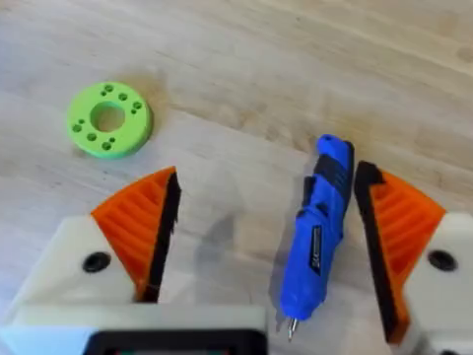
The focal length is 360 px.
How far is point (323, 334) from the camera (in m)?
0.39
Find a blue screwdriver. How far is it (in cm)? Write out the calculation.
Pixel: (318, 236)
Opposite edges: (299, 320), (337, 138)
Size in the image = √((337 − 299)² + (320 − 138)²) = 186 px
Actual size ≈ 19.6 cm
Depth = focal length × actual size ÷ size in the image = 360 × 19.6 ÷ 186 = 37.9 cm
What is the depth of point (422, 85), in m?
0.48
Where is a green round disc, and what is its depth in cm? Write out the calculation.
Pixel: (108, 97)
Opposite edges: (67, 120), (152, 120)
Size in the image = 152 − 67 = 85 px
Actual size ≈ 9.0 cm
Depth = focal length × actual size ÷ size in the image = 360 × 9.0 ÷ 85 = 38.1 cm
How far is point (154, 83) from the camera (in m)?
0.44
